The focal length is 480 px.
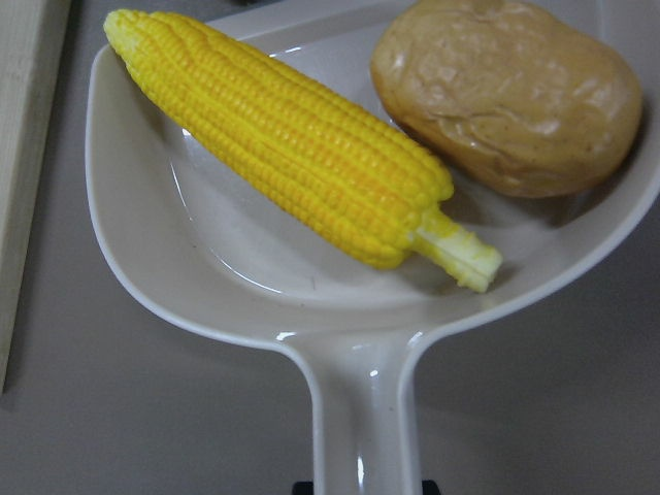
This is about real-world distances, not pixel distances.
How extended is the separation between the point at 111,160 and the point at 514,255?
17.8cm

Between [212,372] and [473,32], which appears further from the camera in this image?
[212,372]

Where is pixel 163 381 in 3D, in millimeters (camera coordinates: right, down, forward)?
(-91, 71, 260)

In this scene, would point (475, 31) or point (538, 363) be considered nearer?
point (475, 31)

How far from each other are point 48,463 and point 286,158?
23.9 centimetres

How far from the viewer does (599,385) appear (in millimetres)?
207

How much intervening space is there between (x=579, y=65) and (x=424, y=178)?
0.196 feet

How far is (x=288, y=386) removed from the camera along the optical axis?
9.54 inches

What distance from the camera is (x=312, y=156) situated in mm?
176

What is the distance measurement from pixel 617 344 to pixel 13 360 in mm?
322

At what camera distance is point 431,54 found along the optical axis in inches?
6.62

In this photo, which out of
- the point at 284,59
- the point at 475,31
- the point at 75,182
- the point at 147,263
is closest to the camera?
the point at 475,31

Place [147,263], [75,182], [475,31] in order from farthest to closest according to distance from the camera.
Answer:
[75,182] → [147,263] → [475,31]

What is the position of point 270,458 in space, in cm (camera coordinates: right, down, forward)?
(-3.1, 10.6, 24.5)

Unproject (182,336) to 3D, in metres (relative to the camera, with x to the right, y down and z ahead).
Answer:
(-0.080, 0.046, 0.257)

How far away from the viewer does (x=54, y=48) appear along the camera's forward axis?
261 mm

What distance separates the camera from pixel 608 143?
155 millimetres

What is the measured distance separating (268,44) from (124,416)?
0.214 m

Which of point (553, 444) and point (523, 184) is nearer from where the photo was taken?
point (523, 184)

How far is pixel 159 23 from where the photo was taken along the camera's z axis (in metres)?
0.206

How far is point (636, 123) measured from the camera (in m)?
0.156

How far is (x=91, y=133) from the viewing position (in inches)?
8.16

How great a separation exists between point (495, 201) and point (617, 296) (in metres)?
0.067
